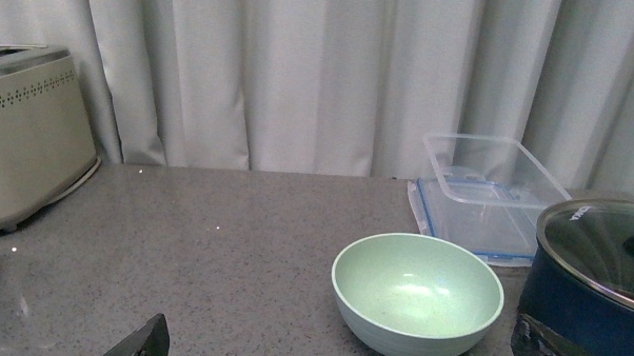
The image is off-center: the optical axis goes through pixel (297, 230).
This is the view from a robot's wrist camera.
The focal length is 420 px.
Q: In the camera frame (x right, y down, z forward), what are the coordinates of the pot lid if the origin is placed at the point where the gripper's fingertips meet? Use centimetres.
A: (24.3, -1.8, 26.2)
